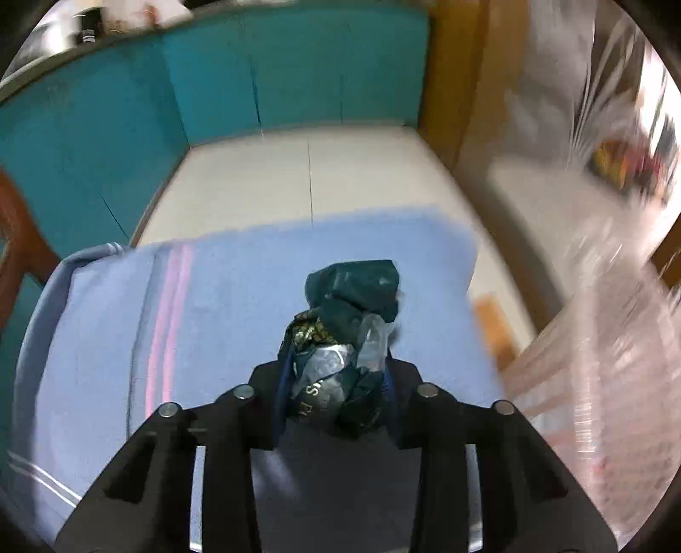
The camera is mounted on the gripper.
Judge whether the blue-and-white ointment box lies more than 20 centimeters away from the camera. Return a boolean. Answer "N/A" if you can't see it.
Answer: N/A
Can you tell how far the crumpled dark green wrapper is from the camera in cm? Answer "N/A" if you can't see it.
Answer: 10.6 centimeters
